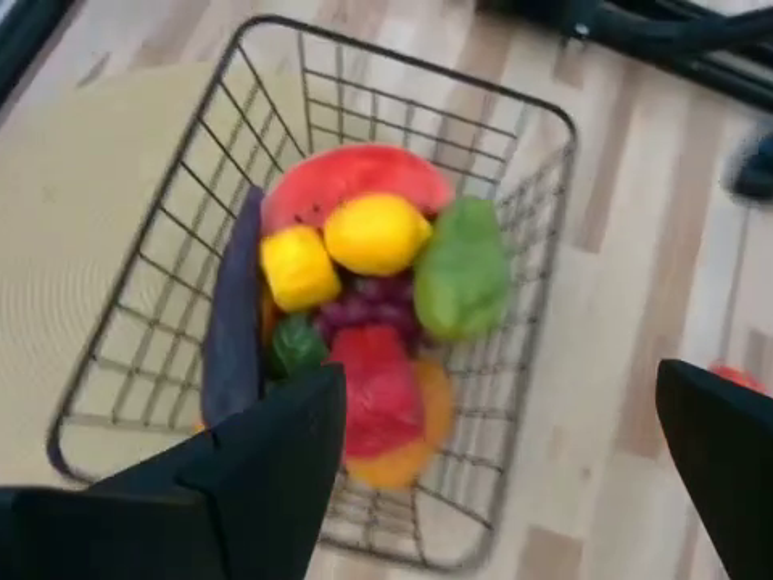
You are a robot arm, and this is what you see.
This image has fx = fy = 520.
<question>How far must the end effector travel sideways and vertically to aim directly at the red pepper at pixel (382, 395)?</question>
<answer>Left 50 mm and down 93 mm</answer>
<question>Find the left/right offset of the lemon at pixel (376, 226) relative to the tips of the gripper.</question>
<answer>Left 61 mm</answer>
<question>Approach-axis distance from fingertips to the red pepper at pixel (382, 395), please.</question>
<answer>152 mm</answer>
